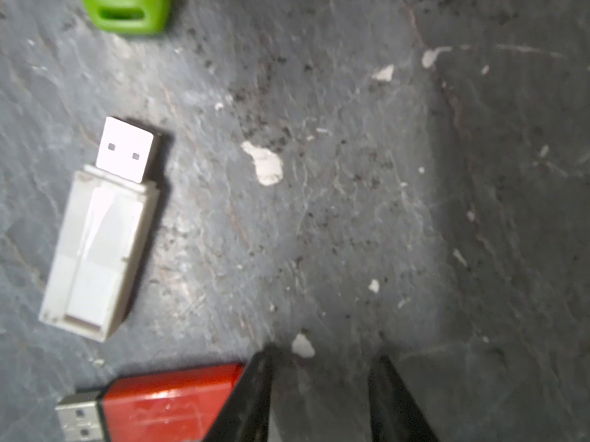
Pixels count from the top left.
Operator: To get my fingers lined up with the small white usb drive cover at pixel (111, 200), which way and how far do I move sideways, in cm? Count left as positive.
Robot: 5.4
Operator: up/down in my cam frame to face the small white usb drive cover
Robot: up
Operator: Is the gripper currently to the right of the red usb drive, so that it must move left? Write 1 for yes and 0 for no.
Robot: 1
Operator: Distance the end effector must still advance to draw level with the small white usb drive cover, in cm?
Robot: 0.8
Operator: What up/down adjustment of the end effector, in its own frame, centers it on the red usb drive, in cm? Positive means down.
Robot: 0.7
